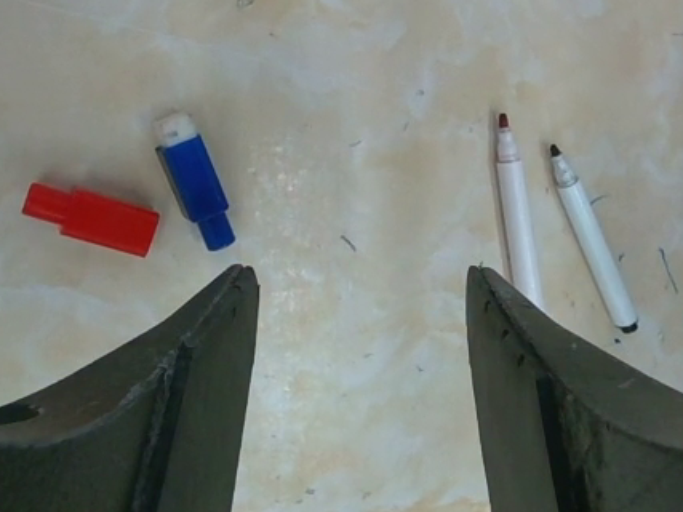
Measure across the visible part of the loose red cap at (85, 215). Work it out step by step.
Actual span ≈ 3.5 cm
Edge pixels: (25, 197), (154, 236)
Span in the image = √((154 − 25)² + (236 − 197)²) = 135 px
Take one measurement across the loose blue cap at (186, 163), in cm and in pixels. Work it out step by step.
Actual span ≈ 4.0 cm
Edge pixels: (168, 117), (221, 248)
Span in the image = √((221 − 168)² + (248 − 117)²) = 141 px
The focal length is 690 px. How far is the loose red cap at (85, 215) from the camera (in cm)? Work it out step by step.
Distance = focal length × actual span / span in the image = 690 × 3.5 / 135 = 17.9 cm
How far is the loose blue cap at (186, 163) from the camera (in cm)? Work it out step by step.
Distance = focal length × actual span / span in the image = 690 × 4.0 / 141 = 19.6 cm
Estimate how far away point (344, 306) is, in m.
0.231
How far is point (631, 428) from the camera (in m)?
0.068
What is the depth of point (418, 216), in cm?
23.9
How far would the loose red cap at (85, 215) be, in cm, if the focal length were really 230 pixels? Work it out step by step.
Distance = focal length × actual span / span in the image = 230 × 3.5 / 135 = 6.0 cm
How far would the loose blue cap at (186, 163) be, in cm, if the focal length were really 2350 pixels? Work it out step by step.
Distance = focal length × actual span / span in the image = 2350 × 4.0 / 141 = 66.7 cm
